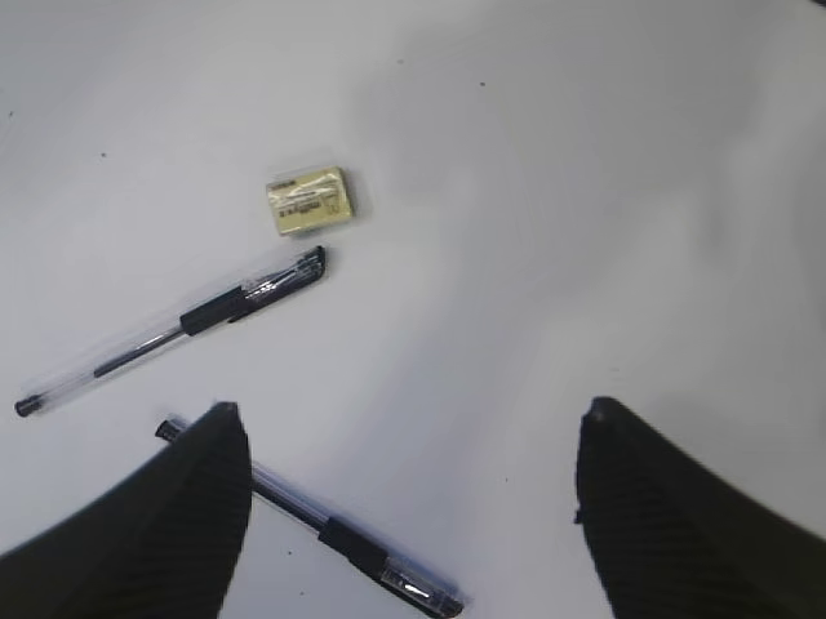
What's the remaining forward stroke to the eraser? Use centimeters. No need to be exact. 16
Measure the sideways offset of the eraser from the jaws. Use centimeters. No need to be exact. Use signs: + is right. -4
